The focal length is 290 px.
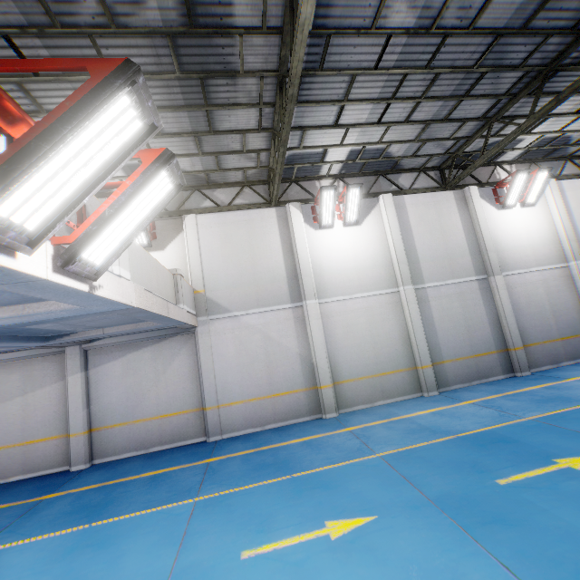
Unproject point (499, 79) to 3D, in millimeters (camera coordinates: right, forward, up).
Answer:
(6042, 8352, 6068)

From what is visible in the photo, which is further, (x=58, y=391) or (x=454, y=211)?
(x=454, y=211)

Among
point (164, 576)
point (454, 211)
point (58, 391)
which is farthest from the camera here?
point (454, 211)

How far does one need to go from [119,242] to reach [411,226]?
37.3 feet

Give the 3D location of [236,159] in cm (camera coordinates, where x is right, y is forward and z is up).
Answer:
(-186, 1000, 448)

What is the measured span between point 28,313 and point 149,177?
280 centimetres

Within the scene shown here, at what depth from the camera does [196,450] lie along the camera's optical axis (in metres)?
8.90

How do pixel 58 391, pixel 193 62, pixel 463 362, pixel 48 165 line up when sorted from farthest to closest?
1. pixel 463 362
2. pixel 58 391
3. pixel 193 62
4. pixel 48 165

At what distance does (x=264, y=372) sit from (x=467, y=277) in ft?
29.7

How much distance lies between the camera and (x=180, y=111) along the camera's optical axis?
7652 mm

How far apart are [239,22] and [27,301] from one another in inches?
248

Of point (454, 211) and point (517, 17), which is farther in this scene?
point (454, 211)

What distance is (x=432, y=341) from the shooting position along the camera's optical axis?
36.8 ft

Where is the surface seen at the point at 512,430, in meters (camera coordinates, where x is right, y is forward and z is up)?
(5.12, 6.67, -3.24)

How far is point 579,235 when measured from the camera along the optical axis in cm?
1305

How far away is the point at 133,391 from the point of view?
9.73 metres

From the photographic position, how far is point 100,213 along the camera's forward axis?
2875mm

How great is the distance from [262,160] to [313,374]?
784cm

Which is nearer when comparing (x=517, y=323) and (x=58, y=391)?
(x=58, y=391)

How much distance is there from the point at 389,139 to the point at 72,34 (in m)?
9.01

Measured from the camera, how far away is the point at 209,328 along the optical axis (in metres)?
10.2

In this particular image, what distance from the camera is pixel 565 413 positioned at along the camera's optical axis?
23.4 ft

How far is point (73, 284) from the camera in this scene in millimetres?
3051
